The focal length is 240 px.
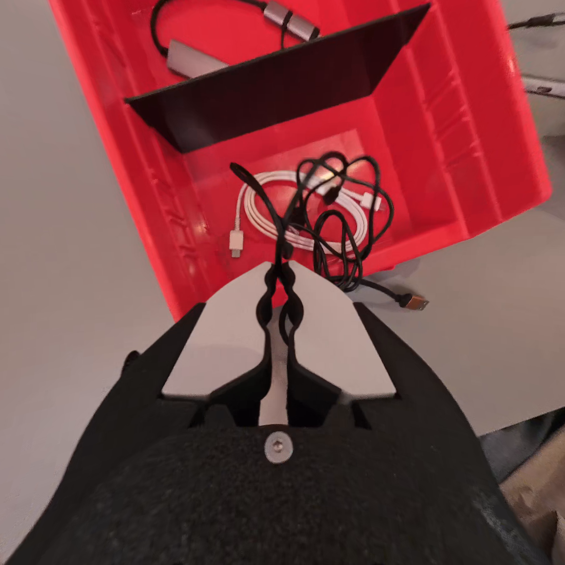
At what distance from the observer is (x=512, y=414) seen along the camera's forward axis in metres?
0.239

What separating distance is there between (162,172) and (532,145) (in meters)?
0.220

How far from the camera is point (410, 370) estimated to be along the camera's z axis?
0.069 meters

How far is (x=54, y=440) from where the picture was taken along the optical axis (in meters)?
0.223

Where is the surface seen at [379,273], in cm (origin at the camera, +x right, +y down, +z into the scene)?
(9.4, -0.8, 23.0)

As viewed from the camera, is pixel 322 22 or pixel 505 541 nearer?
pixel 505 541

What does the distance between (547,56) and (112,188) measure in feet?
1.423

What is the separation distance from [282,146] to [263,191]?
0.099 metres

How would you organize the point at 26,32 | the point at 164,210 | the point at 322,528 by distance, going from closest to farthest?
1. the point at 322,528
2. the point at 164,210
3. the point at 26,32

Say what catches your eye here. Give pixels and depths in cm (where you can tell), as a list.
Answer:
- black divider [269,88]: 17.0 cm
- red bin [458,153]: 16.4 cm
- tangled black cable [283,228]
- white cable [236,240]
- grey hub [195,59]: 20.0 cm

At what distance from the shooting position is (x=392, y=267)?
0.598ft

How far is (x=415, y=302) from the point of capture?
213mm

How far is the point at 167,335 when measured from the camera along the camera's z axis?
0.080m

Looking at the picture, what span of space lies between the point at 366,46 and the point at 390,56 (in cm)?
3.2

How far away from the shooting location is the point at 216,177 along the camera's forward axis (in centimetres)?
21.8

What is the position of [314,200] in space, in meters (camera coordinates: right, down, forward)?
(0.030, -0.077, 0.223)

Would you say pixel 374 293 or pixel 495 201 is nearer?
pixel 495 201

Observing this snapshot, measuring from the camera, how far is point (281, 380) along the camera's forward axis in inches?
9.04
